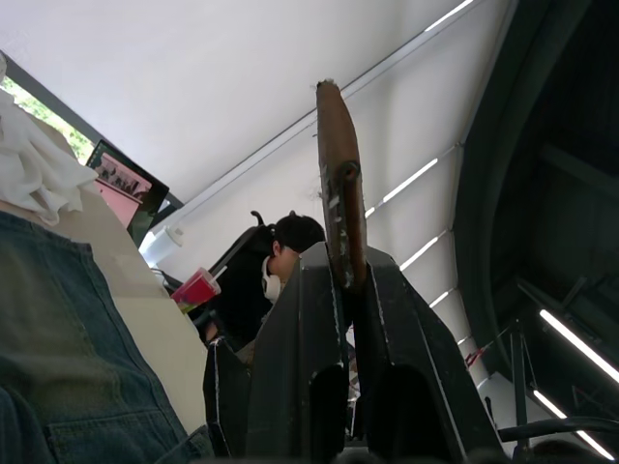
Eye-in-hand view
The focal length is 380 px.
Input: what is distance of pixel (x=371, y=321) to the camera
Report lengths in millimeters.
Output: 66 millimeters
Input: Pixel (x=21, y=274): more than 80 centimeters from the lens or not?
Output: no
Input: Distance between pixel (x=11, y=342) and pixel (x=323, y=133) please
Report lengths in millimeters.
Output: 297 millimeters
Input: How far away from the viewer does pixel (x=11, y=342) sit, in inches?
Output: 10.1 inches
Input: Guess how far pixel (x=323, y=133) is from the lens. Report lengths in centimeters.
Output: 6.7 centimeters
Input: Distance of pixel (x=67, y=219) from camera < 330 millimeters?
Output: no
